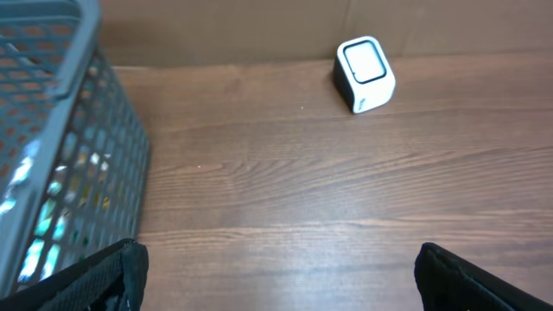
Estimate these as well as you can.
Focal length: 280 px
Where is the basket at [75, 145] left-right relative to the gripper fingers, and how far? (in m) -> Left: 0.203 m.
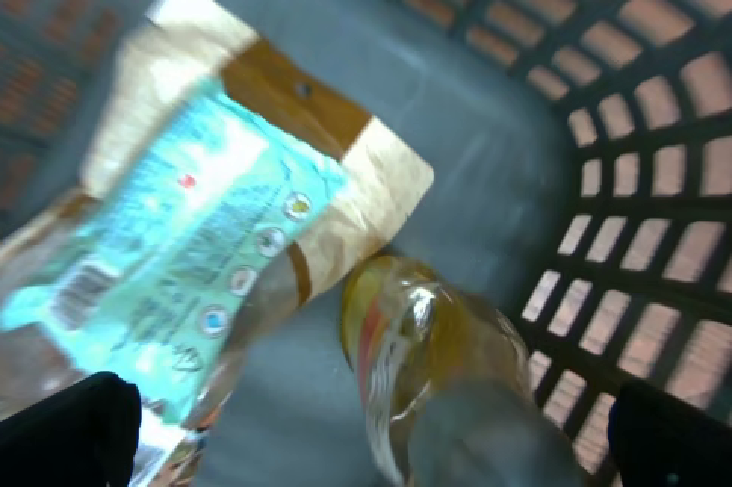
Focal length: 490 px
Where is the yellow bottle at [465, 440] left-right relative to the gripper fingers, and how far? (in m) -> Right: 0.019 m.
